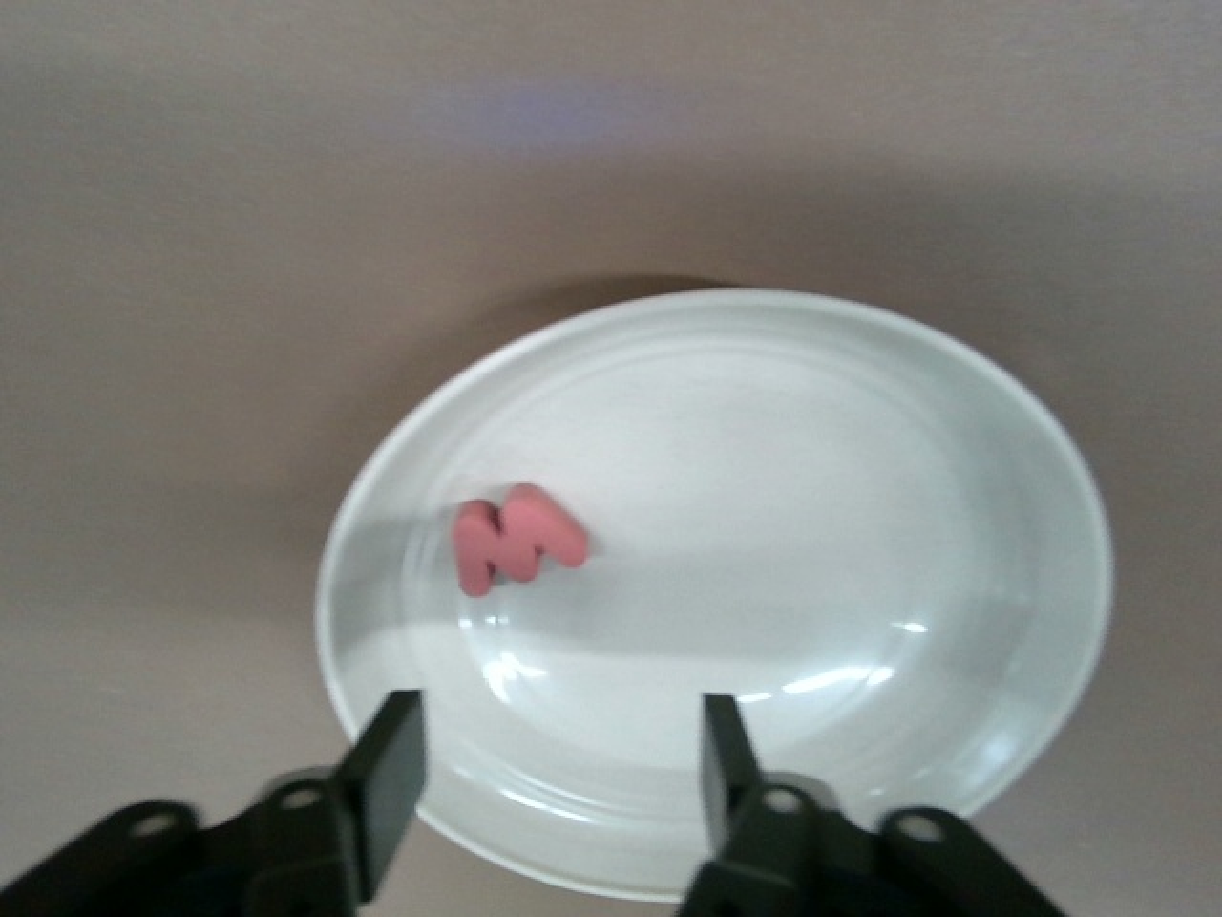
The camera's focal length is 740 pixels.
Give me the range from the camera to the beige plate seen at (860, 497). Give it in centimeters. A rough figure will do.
19 cm
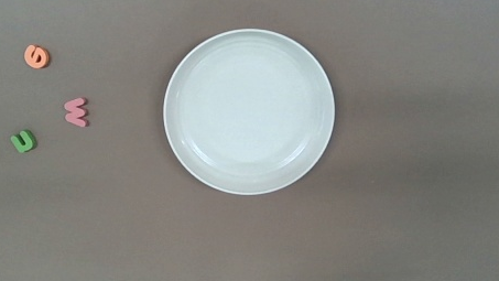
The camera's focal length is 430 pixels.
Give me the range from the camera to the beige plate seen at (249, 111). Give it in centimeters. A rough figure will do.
52 cm
